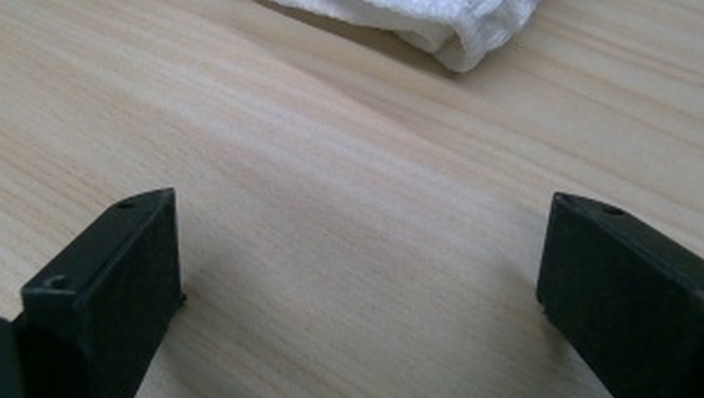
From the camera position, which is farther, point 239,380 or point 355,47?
point 355,47

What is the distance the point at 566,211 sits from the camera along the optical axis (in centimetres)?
8.6

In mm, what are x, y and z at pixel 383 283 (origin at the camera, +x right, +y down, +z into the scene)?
(6, 17, 105)

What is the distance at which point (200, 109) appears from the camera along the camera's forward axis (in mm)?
123

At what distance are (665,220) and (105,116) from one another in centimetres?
13.3

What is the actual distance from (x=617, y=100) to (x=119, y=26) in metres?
0.14

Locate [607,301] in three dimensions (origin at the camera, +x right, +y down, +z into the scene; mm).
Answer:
(38, 15, 78)

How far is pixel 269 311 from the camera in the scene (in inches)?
3.95

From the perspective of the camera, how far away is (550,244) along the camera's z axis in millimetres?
90

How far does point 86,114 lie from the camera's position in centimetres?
11.9

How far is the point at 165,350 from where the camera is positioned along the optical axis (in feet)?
0.31

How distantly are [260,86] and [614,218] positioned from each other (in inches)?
3.36

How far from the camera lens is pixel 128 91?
4.87 inches

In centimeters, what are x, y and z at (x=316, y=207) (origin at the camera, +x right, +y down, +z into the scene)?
(-0.8, 0.2, 11.2)

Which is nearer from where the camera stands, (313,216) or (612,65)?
(313,216)

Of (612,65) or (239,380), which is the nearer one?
(239,380)

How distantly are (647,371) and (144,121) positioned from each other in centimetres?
11.1

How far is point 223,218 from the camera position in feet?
0.36

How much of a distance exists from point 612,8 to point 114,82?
0.467 ft

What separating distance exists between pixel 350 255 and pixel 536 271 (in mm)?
39

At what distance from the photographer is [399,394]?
0.10m
